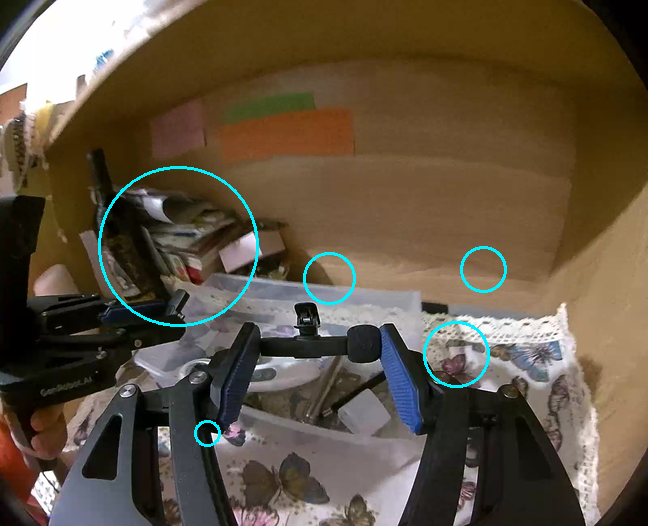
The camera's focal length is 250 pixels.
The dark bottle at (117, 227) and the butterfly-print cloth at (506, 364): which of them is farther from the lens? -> the dark bottle
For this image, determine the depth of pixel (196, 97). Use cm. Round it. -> about 30 cm
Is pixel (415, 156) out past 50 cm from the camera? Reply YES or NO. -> NO
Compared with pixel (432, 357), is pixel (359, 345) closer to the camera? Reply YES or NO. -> YES
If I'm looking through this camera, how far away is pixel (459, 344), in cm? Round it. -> about 26 cm
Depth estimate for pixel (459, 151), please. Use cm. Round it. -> about 24 cm
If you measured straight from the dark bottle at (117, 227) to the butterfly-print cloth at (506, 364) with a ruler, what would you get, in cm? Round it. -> about 53 cm
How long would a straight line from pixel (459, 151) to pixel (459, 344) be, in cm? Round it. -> about 24 cm
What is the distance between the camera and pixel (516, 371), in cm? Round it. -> about 21 cm
